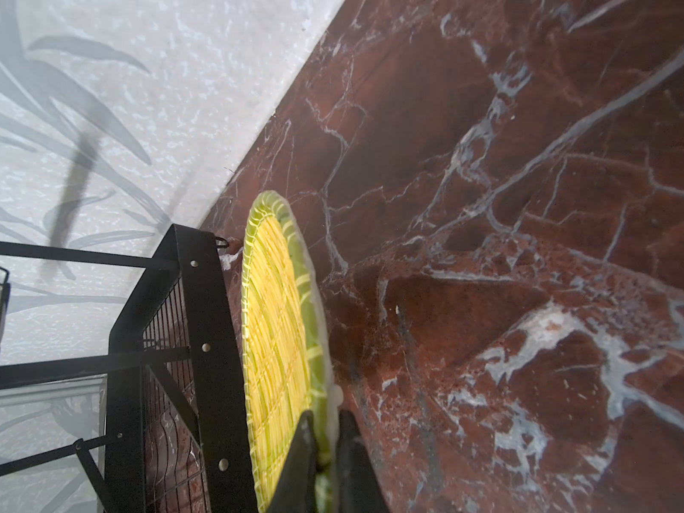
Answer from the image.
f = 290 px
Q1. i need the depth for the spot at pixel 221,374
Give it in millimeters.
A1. 269 mm

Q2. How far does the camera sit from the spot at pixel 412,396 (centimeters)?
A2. 20 cm

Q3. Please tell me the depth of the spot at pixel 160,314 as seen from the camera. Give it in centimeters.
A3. 48 cm

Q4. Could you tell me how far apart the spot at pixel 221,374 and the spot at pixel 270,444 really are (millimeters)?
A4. 123 mm

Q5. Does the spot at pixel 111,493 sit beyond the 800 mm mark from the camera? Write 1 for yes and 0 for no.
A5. 0

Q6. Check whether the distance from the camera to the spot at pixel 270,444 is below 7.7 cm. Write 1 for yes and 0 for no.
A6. 0

